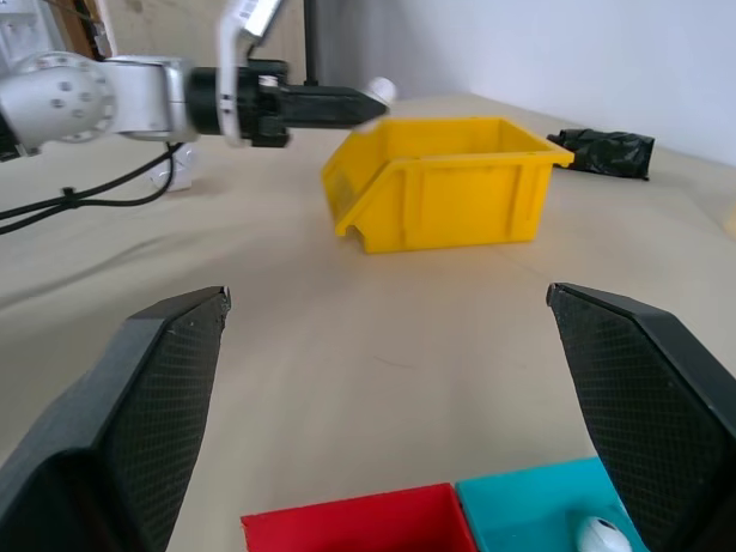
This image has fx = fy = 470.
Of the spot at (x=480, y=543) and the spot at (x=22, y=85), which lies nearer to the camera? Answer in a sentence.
The spot at (x=480, y=543) sits closer.
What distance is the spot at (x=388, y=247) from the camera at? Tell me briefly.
Somewhere near 386mm.
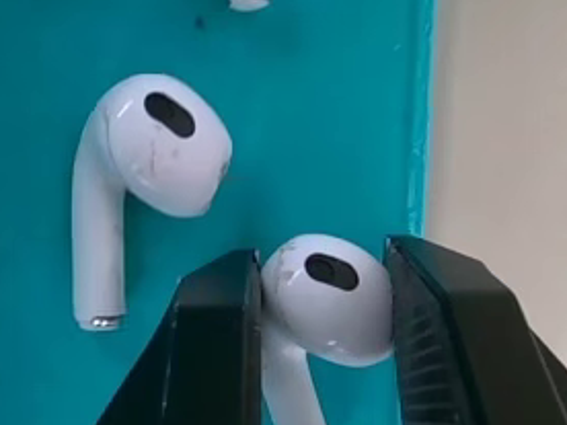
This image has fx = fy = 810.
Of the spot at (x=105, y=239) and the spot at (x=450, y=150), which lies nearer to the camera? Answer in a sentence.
The spot at (x=105, y=239) sits closer.
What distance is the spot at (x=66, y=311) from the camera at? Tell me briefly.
Somewhere near 112mm.
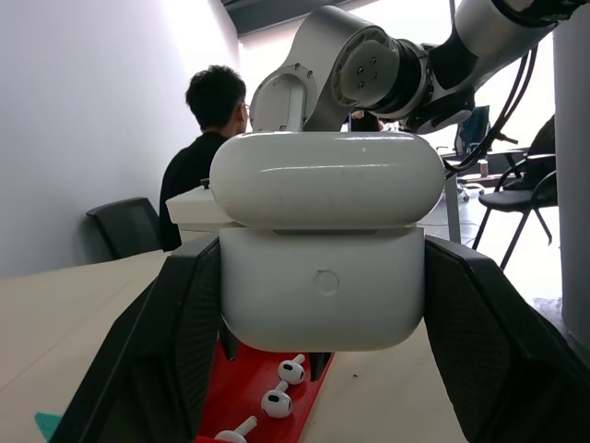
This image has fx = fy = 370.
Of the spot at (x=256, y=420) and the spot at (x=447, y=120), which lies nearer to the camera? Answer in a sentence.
The spot at (x=256, y=420) sits closer.
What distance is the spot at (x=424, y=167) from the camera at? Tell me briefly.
Somewhere near 79mm.
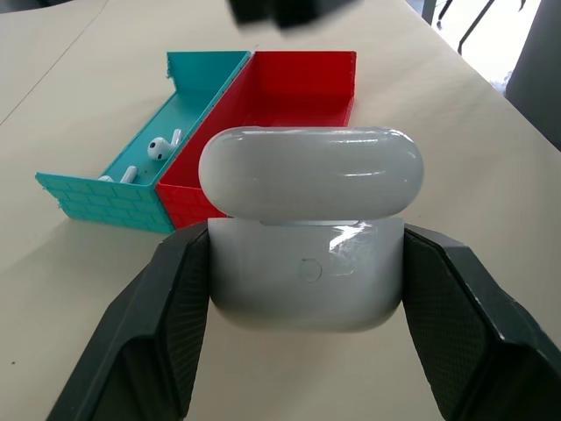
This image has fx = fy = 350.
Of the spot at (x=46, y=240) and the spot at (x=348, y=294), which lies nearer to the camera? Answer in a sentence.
The spot at (x=348, y=294) sits closer.
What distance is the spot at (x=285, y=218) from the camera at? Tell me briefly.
Somewhere near 83mm.
